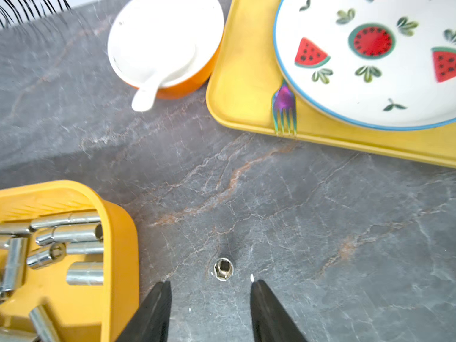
**What lateral correction lines the TCP up with the yellow tray @ (436, 144)?**
0.199m right

**What lateral correction lines the TCP up with the fork?**
0.077m right

**The yellow tray @ (436, 144) — depth?**
0.176m

**What is the depth gap between the gripper fingertips and the fork, along the approach direction only?**
0.161m

**wrist view, how much up or down to line the jaws with the yellow tray @ (436, 144)?**
0.033m up

**The fork: how far above or below the gripper axis, as the wrist camera sees it?**
0.064m up

